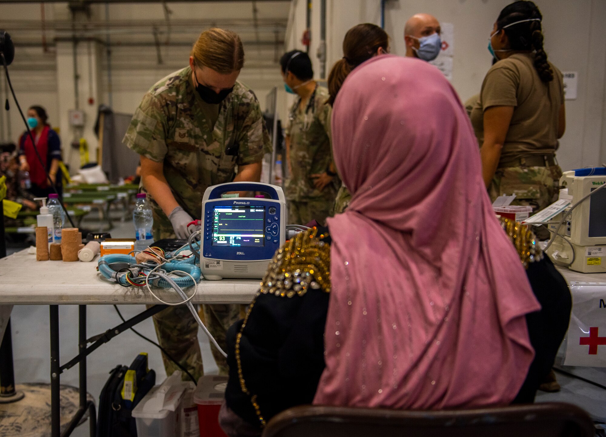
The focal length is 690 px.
> The plastic water bottle located at column 142, row 223: how long in m?
0.20 m.
> For this image, determine the depth of the black backpack. Use m.
2.10 m.
> Quick check: width of the plastic water bottle located at column 142, row 223 in m?
0.07 m.
> Depth of the plastic water bottle located at column 142, row 223 from the viewer in m?
2.40 m.
